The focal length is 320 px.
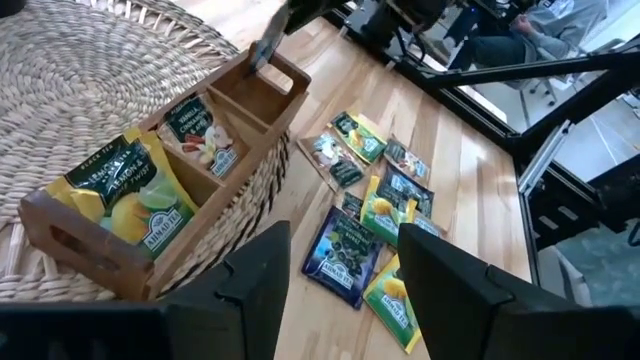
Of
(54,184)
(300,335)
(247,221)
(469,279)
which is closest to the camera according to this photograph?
(469,279)

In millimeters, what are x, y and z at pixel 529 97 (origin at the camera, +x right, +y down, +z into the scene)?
(2319, -958, 3595)

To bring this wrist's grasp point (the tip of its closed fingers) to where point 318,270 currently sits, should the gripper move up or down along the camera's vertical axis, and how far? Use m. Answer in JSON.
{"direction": "down", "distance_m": 0.057}

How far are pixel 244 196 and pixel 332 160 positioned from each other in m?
0.124

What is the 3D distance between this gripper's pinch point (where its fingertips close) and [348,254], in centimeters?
20.1

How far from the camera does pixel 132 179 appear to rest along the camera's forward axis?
7.76 inches

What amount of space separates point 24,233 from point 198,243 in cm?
10.4

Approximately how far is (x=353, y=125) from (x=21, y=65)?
1.102ft

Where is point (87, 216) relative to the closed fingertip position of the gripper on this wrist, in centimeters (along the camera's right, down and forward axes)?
(-13.6, -0.1, 6.2)

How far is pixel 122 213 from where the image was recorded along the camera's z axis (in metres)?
0.192

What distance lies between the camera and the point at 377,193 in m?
0.376

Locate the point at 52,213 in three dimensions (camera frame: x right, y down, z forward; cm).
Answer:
(-13.5, 1.5, 16.1)

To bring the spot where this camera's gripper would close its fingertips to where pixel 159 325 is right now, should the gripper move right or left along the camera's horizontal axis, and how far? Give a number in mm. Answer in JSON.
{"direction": "left", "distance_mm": 27}

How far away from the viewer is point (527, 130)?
61.4cm

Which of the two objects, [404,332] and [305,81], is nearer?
[404,332]

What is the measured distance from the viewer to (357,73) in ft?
1.762

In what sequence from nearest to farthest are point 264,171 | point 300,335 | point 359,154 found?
1. point 300,335
2. point 264,171
3. point 359,154

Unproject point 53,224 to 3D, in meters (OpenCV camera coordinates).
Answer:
(-0.138, 0.021, 0.165)

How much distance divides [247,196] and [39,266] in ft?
0.486

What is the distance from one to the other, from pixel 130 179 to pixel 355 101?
353 mm

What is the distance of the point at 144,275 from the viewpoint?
0.165m

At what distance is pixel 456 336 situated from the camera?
0.072 meters

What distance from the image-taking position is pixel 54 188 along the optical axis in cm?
16.7

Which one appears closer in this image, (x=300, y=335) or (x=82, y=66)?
(x=300, y=335)

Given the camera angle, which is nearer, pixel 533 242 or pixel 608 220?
pixel 533 242

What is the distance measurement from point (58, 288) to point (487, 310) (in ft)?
0.768

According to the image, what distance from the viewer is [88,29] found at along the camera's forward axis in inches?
12.38
